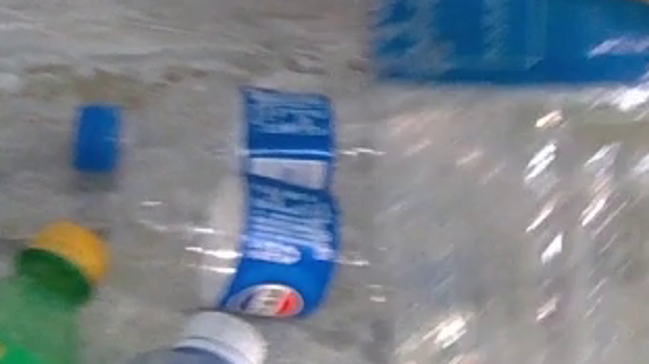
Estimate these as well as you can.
depth to the green bottle:
25.6 centimetres
width (the blue label at (290, 234)):
3.9 centimetres
